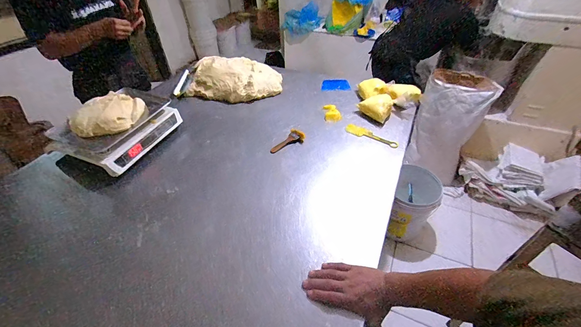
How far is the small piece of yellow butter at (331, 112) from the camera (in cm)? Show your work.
Endpoints: (324, 116), (341, 116)
Actual size ≈ 6.6 cm
Size in the image = 341 − 324 = 17 px
Focal length ≈ 270 px
Depth = focal length × actual size / size in the image = 270 × 6.6 / 17 = 104.8 cm
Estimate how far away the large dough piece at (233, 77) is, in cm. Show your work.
Endpoints: (188, 85), (283, 89)
Actual size ≈ 40.2 cm
Size in the image = √((283 − 188)² + (89 − 85)²) = 95 px
Depth = focal length × actual size / size in the image = 270 × 40.2 / 95 = 114.3 cm
